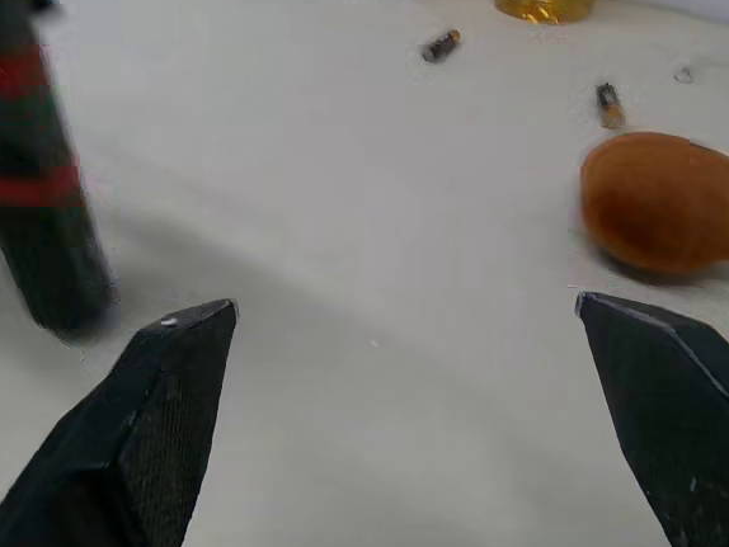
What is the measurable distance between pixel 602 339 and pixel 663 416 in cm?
2.2

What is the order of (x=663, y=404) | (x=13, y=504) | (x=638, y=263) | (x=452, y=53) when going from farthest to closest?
1. (x=452, y=53)
2. (x=638, y=263)
3. (x=663, y=404)
4. (x=13, y=504)

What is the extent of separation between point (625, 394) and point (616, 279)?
0.691ft

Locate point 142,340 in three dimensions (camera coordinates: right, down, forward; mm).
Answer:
(-33, 10, 75)

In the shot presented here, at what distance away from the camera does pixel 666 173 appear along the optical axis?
0.873ft

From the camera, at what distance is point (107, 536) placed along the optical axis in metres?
0.06

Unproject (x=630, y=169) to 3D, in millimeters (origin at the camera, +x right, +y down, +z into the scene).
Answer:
(145, -57, 272)

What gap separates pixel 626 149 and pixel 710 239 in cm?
7.1

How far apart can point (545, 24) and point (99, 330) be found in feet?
1.78

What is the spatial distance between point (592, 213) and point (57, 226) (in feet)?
0.86

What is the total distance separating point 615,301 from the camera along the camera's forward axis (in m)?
0.09

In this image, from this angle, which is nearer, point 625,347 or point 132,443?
point 132,443

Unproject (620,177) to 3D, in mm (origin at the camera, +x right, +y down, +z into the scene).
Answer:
(139, -53, 271)

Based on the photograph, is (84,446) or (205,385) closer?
(84,446)

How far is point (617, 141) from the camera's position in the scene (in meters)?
0.29

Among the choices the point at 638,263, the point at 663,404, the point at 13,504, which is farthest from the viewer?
the point at 638,263

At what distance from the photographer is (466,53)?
19.36 inches

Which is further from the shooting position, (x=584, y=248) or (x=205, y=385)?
(x=584, y=248)

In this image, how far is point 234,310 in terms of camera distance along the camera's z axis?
104mm

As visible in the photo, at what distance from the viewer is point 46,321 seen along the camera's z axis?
0.22 metres

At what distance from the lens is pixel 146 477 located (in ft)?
0.21

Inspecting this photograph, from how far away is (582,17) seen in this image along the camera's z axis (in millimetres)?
536
